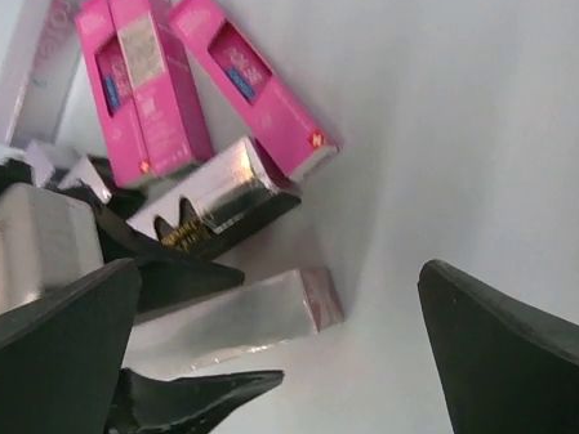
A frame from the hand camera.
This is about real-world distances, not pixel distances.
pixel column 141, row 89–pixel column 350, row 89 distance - 6.3 inches.
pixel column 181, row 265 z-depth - 10.6 inches.
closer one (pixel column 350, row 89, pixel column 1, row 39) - Pixel column 350, row 89.
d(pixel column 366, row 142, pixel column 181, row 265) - 6.2 inches.
